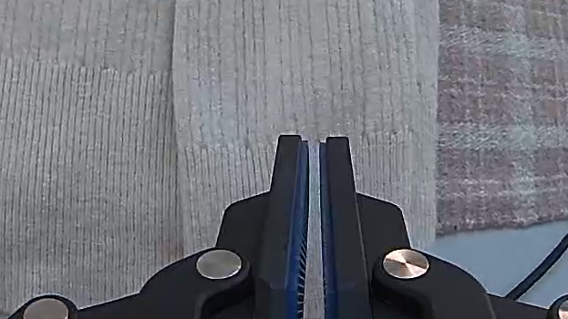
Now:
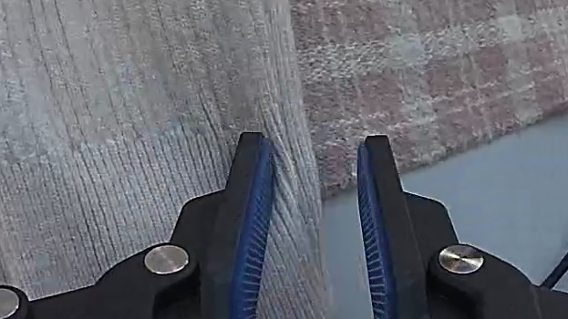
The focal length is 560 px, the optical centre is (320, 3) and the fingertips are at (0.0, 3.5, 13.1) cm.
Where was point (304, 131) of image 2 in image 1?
[430, 180]
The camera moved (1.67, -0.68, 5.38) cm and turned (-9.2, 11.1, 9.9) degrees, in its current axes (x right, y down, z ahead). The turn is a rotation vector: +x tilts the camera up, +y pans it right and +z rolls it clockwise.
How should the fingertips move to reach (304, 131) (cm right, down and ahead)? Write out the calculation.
Match in image 1: (430, 180)
Lens distortion: too large to triangulate
Depth by eye ≈ 13.7 cm
Right of the camera = (x - centre x) · depth / focal length = (304 - 320) · 13.7 / 560 = -0.4 cm
Down from the camera = (y - centre y) · depth / focal length = (131 - 3) · 13.7 / 560 = 3.1 cm
From the fingertips = (right, down, depth) - fingertips = (-0.4, 3.1, 13.7) - (0.0, 3.5, 13.1) = (-0.4, -0.4, 0.6) cm
Between the fingers? maybe
